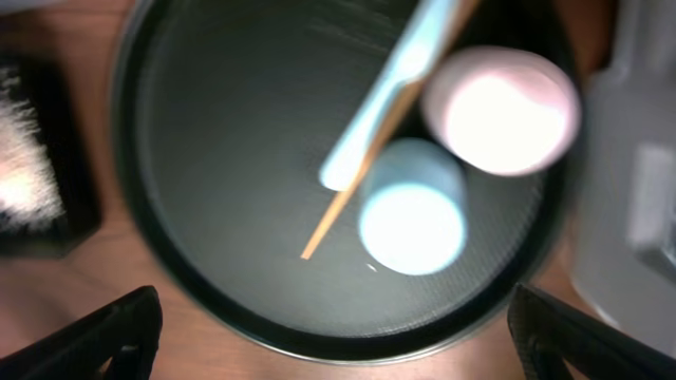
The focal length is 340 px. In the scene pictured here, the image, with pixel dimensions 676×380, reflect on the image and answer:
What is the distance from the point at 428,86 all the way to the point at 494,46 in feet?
0.16

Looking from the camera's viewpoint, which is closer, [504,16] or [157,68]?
[504,16]

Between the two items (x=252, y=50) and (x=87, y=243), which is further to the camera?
(x=87, y=243)

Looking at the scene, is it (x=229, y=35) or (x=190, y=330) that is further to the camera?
(x=190, y=330)

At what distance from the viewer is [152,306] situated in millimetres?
90

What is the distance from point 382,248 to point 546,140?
0.325 ft

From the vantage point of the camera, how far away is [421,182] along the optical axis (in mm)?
188

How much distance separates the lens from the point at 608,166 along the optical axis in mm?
207

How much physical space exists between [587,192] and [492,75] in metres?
0.13

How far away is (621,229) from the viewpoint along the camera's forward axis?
7.79 inches

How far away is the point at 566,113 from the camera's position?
0.511 ft

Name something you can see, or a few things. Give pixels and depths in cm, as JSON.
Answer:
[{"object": "spoon", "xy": [386, 84], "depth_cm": 24.7}, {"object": "stick", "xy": [335, 209], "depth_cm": 28.5}]

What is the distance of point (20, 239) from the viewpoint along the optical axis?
37.2 cm

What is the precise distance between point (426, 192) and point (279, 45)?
161mm

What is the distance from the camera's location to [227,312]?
0.33 meters

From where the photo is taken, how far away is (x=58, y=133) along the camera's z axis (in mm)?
298

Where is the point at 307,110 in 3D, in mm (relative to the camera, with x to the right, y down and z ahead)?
(-21, -61, 267)

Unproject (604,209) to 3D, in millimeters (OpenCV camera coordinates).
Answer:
(170, 13, 213)
